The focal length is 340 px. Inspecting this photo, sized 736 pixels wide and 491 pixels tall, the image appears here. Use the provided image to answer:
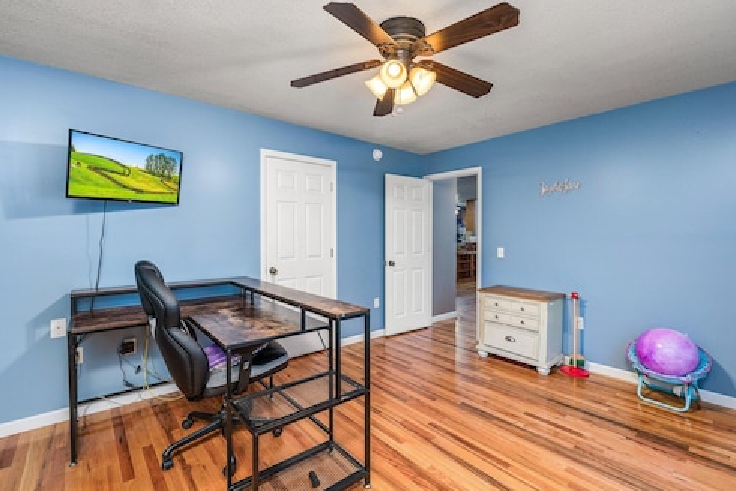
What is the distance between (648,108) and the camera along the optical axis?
2.92m

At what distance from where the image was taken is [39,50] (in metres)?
2.09

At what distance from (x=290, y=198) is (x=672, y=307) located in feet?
11.8

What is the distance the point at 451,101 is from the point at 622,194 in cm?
182

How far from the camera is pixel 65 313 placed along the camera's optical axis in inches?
95.0

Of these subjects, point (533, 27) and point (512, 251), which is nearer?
point (533, 27)

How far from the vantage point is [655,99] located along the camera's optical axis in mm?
2868

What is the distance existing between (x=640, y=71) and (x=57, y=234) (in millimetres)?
4277

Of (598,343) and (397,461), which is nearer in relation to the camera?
(397,461)

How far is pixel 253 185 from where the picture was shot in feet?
10.7

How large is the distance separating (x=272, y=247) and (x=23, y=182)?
1.83 metres

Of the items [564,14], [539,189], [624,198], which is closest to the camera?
[564,14]

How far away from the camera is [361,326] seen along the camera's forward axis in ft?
13.4

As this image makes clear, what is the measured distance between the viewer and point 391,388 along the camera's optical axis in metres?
2.96

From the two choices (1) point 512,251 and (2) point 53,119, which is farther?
(1) point 512,251

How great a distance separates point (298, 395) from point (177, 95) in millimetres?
2604

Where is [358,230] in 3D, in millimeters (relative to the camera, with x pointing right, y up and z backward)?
(-113, 196, -4113)

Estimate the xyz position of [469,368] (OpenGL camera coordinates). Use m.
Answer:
(1.01, -1.21, -3.40)

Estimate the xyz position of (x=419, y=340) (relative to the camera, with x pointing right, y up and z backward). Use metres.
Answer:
(0.66, -1.18, -4.31)

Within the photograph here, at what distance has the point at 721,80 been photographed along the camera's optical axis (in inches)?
98.4

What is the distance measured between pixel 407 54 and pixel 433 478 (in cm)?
227

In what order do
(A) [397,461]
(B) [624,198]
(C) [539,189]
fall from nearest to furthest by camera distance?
(A) [397,461]
(B) [624,198]
(C) [539,189]

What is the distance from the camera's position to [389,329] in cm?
440
